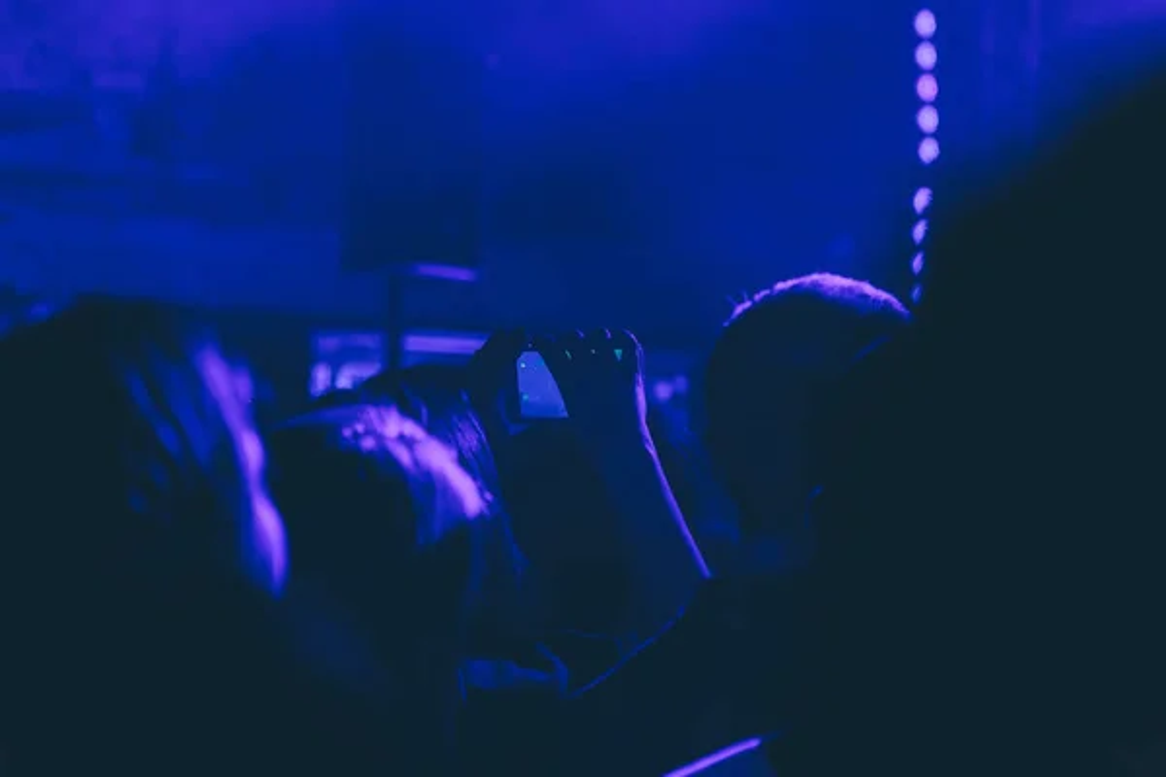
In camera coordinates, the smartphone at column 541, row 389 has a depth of 1.321 meters.
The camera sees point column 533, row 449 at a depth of 1.476 meters.
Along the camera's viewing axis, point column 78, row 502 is 0.911 meters out.
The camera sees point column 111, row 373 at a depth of 0.919 meters.
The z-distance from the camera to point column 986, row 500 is 0.873 meters.
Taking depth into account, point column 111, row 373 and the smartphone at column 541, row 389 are 0.470 meters apart.
